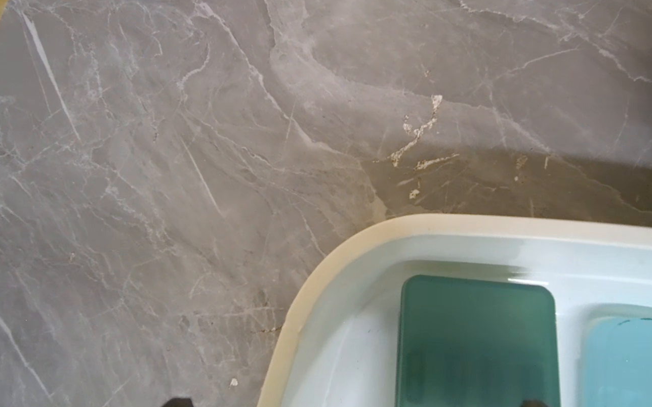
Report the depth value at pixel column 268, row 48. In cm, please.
It's roughly 27.4 centimetres from the lens.
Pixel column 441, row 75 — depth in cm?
I'd say 24.8 centimetres.
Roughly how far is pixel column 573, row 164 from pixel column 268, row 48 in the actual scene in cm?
23.3 centimetres or so.
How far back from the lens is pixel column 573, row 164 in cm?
It's roughly 21.7 centimetres from the lens.
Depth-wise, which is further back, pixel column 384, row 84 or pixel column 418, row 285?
Pixel column 384, row 84 is the more distant one.
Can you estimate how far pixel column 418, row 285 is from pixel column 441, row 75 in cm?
~15.9 centimetres
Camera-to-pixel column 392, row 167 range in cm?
It's 23.2 centimetres away.
